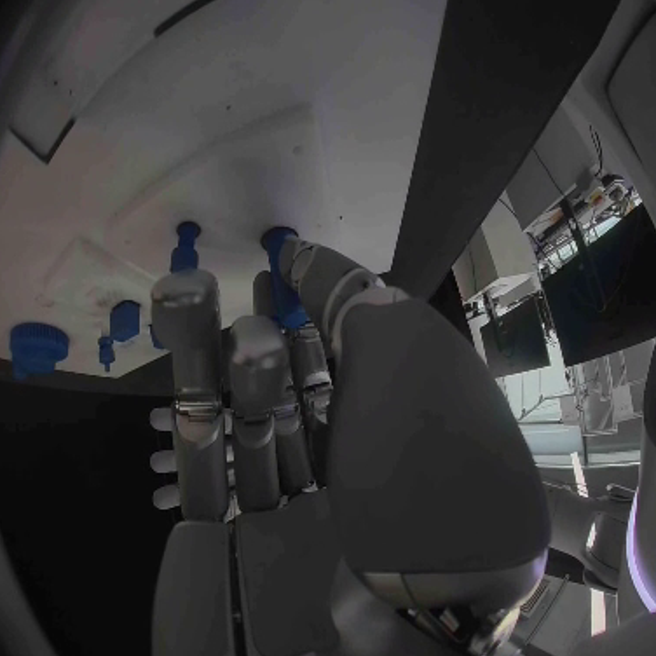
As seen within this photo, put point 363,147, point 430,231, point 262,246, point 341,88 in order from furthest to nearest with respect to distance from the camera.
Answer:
1. point 430,231
2. point 262,246
3. point 363,147
4. point 341,88

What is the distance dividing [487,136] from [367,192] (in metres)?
0.08

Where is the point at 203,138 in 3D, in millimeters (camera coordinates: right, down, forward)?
(-46, -55, 70)

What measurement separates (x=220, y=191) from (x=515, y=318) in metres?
1.71

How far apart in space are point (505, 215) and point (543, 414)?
235.9cm

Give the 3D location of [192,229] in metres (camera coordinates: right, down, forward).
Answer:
(-0.065, -0.038, 0.101)

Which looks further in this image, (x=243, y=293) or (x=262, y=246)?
(x=243, y=293)

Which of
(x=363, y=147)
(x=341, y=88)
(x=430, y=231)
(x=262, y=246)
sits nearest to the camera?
(x=341, y=88)

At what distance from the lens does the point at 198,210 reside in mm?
97

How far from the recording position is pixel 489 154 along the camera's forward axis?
0.11 metres

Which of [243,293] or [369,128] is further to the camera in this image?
[243,293]

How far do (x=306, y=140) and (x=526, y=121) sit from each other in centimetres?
12.4

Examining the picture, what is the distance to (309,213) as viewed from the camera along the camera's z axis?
0.12 m

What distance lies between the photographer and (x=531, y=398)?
7.336 ft

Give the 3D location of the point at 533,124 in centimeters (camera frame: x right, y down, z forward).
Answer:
(11.6, -10.1, 8.5)

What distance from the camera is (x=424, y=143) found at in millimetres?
100

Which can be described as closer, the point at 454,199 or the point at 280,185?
the point at 280,185

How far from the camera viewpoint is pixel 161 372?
0.967 feet

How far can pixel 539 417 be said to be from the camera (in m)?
2.16

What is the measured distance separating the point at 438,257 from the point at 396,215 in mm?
110

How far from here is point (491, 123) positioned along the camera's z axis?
8.9 cm

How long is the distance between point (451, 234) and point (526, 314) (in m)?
1.48

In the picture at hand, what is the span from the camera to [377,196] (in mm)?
128
